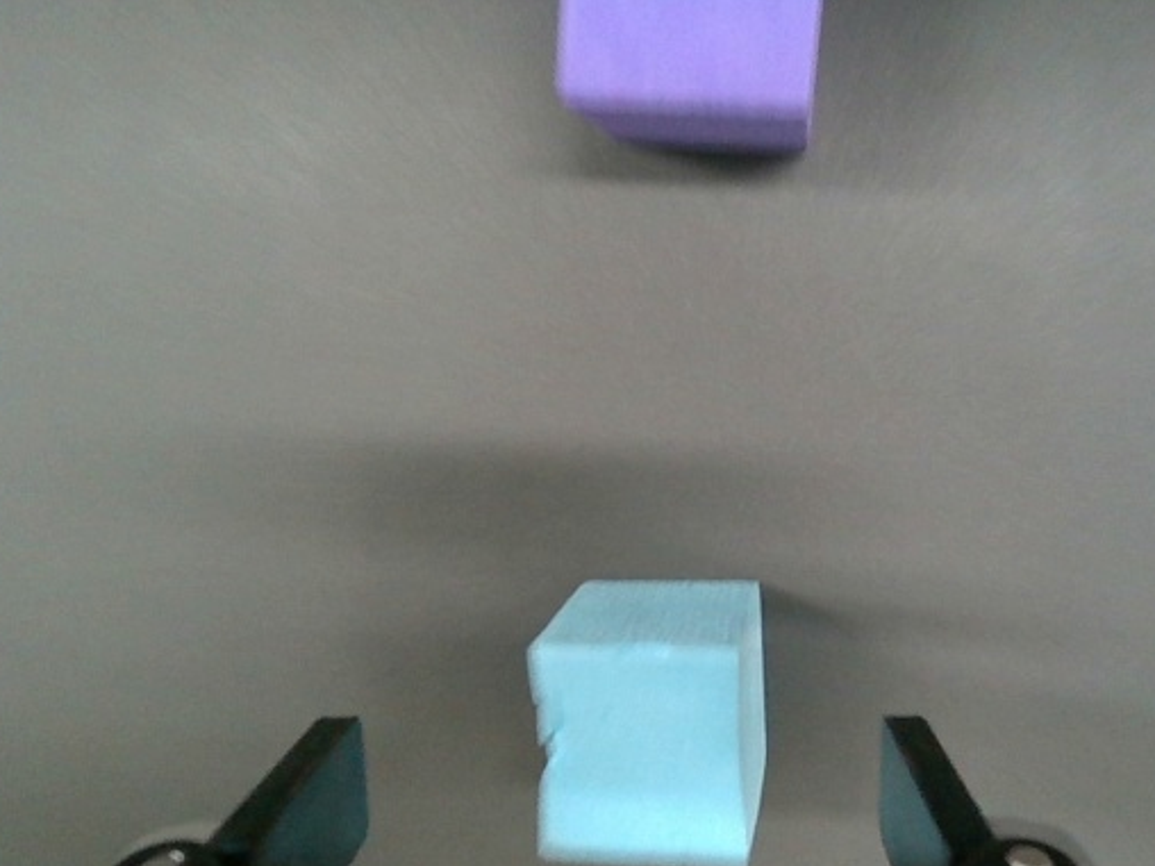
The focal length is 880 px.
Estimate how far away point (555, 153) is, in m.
0.274
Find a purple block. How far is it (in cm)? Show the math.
Pixel: (692, 14)
Opposite edges: (558, 8), (819, 24)
Span in pixels = √((819 − 558)² + (24 − 8)²) = 261 px
Physical span ≈ 6.1 cm
Depth = focal length × physical span / span in pixels = 880 × 6.1 / 261 = 20.6 cm
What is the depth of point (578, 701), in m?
0.237
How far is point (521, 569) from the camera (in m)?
0.297
